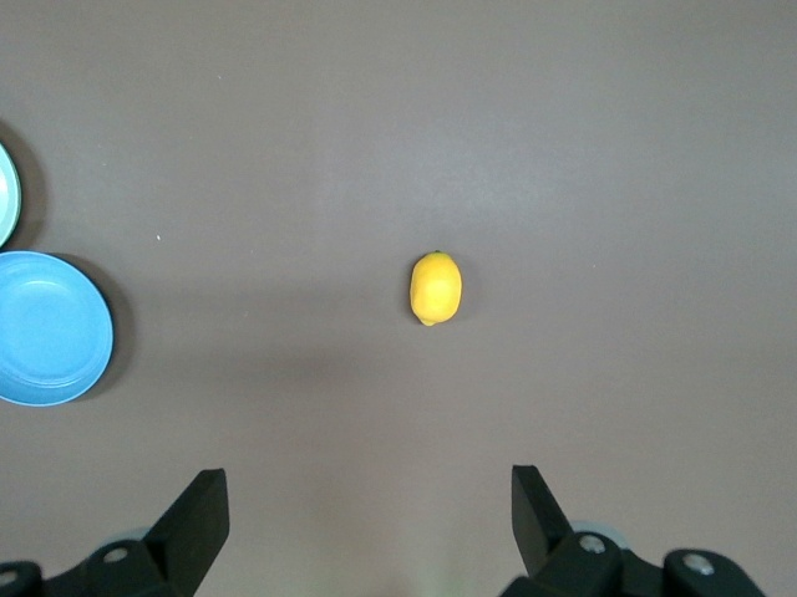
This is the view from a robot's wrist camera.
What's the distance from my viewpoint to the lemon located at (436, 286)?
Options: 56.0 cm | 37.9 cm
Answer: 56.0 cm
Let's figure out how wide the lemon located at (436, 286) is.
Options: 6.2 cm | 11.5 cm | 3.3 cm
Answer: 6.2 cm
